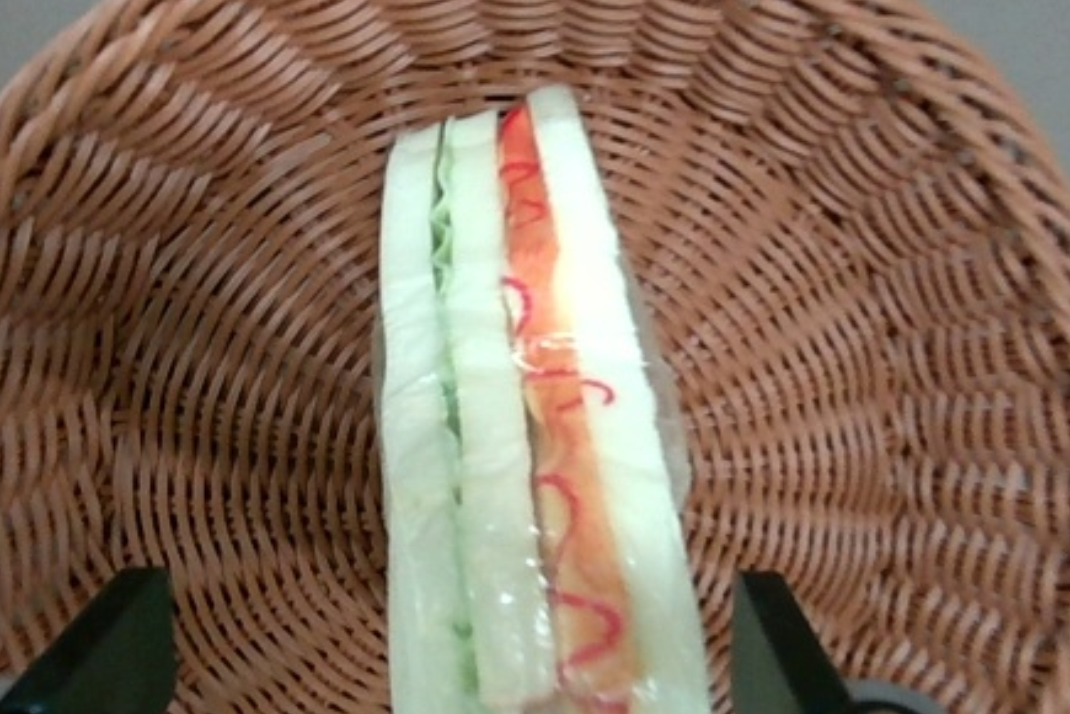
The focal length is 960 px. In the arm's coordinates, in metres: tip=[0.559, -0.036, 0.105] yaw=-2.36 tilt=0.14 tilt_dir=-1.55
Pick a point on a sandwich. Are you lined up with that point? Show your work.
Sandwich: at (525, 466)
Where the gripper would land: (460, 586)
Gap right in the image ≈ 0.011 m
Gap up in the image ≈ 0.020 m
Image right, in the arm's axes = (cos(yaw), sin(yaw)) = (cos(-2.36), sin(-2.36)) = (-0.710, -0.704)
Image up, in the arm's axes = (-sin(yaw), cos(yaw)) = (0.704, -0.710)
Move = gap right × image right + gap up × image up = 0.011 × (-0.710, -0.704) + 0.020 × (0.704, -0.710) = (0.006, -0.022) m
Target = tip + move = (0.559, -0.036) + (0.006, -0.022) = (0.565, -0.058) m
Length of the move = √(0.006² + (-0.022)²) = 0.023 m
Lined up (within 0.02 m)? 0.023 ≥ 0.02, so no
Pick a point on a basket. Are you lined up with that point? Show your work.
Basket: at (107, 294)
Where the gripper would land: (460, 586)
Gap right in the image ≈ -0.086 m
Gap up in the image ≈ 0.046 m
Image right, in the arm's axes = (cos(yaw), sin(yaw)) = (cos(-2.36), sin(-2.36)) = (-0.710, -0.704)
Image up, in the arm's axes = (-sin(yaw), cos(yaw)) = (0.704, -0.710)
Move = gap right × image right + gap up × image up = -0.086 × (-0.710, -0.704) + 0.046 × (0.704, -0.710) = (0.093, 0.028) m
Target = tip + move = (0.559, -0.036) + (0.093, 0.028) = (0.652, -0.008) m
Length of the move = √(0.093² + 0.028²) = 0.097 m
Lined up (within 0.02 m)? 0.097 ≥ 0.02, so no
